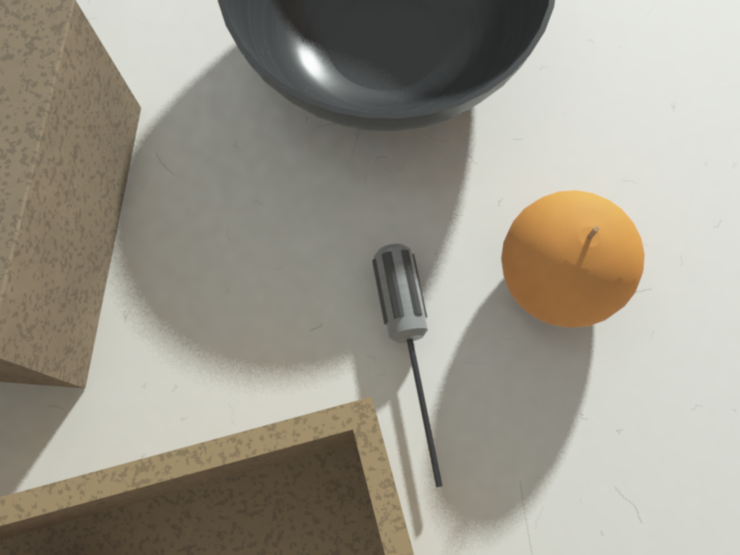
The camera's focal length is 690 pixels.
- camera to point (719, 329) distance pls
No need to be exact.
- Close to 36 cm.
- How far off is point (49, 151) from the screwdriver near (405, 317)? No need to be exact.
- 18 cm or so.
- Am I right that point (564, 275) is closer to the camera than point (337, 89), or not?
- Yes
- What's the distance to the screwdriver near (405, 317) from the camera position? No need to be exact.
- Somewhere near 34 cm.
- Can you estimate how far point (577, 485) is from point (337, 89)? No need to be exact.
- It comes to 25 cm.
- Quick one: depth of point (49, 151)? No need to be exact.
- That's 30 cm.
